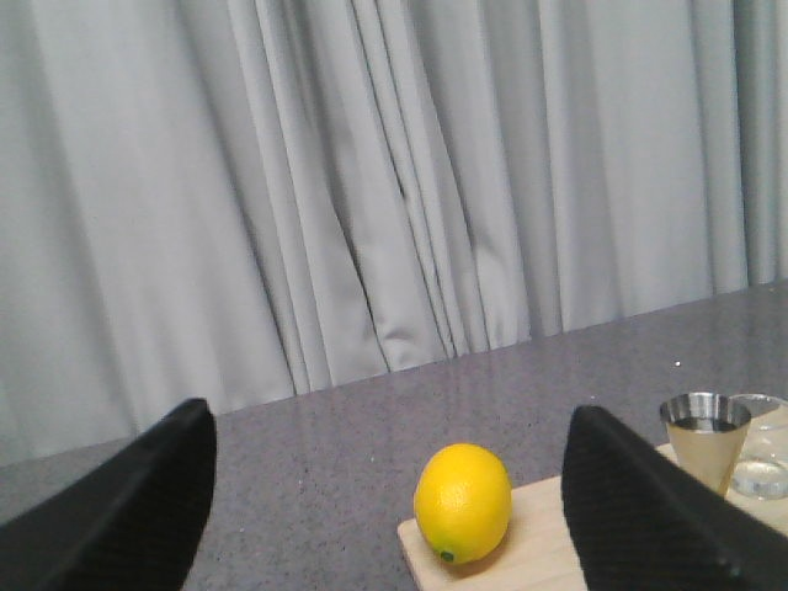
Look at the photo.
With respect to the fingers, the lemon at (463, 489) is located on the right.
